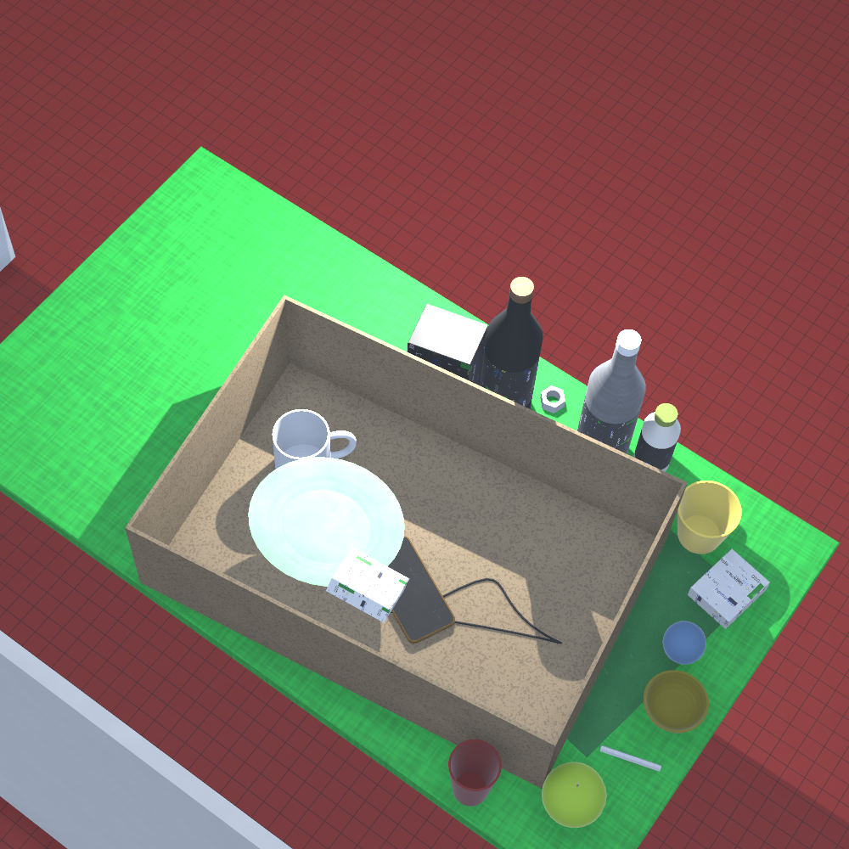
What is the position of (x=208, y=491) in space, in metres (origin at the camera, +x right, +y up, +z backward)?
(-0.299, -0.093, -2.331)

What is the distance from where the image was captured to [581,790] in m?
2.071

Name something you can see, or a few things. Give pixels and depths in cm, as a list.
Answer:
- box [728,588]: 226.0 cm
- phone [418,598]: 225.2 cm

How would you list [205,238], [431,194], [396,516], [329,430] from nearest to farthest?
1. [396,516]
2. [329,430]
3. [205,238]
4. [431,194]

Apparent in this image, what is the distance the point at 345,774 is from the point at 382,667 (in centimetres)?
87.1

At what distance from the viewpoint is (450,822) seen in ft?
9.347

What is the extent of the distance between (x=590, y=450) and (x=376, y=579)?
33.8 cm

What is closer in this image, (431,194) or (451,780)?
(451,780)

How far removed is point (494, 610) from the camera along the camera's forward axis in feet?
7.410

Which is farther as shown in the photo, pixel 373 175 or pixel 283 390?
pixel 373 175

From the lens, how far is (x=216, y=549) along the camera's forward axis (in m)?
2.289

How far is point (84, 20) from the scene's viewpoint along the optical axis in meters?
3.689

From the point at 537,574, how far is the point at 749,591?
284 mm

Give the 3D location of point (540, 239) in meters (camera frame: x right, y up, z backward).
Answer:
(0.237, 0.378, -3.444)

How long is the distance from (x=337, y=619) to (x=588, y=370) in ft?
3.920

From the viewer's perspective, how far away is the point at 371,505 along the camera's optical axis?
87.87 inches

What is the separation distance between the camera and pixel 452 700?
2.042 meters

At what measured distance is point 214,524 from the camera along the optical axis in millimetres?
2307
